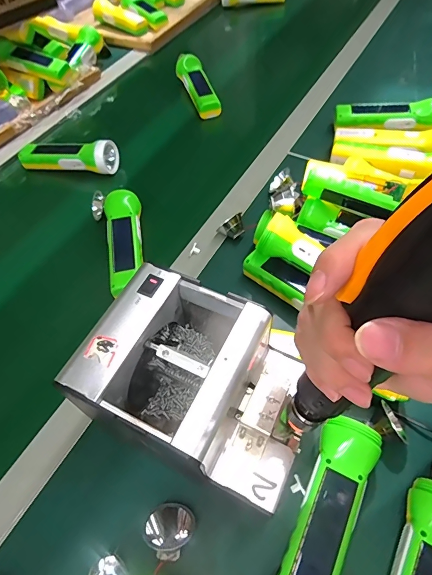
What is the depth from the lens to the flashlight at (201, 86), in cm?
75.0
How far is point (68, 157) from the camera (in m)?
0.618
